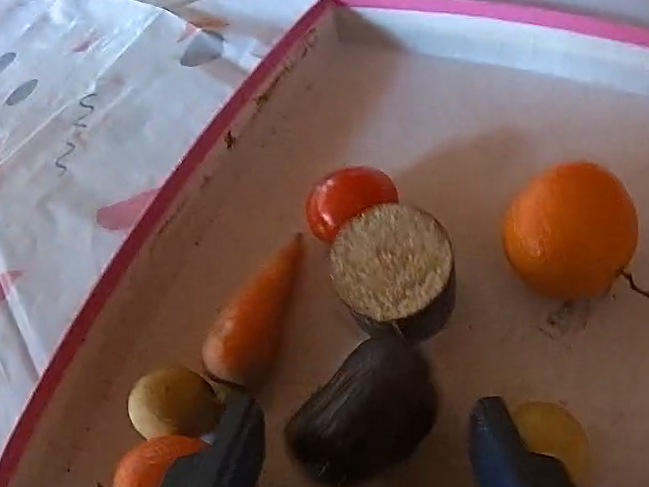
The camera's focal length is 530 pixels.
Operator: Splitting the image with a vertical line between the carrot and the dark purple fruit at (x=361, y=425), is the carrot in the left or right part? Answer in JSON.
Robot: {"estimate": "left"}
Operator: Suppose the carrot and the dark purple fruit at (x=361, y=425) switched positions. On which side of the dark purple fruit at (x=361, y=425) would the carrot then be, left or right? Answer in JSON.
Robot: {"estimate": "right"}
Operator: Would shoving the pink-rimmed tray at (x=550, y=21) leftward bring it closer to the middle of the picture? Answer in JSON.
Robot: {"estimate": "yes"}
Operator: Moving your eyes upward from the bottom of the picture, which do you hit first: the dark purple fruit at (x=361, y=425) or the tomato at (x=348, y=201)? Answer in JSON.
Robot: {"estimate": "the dark purple fruit"}
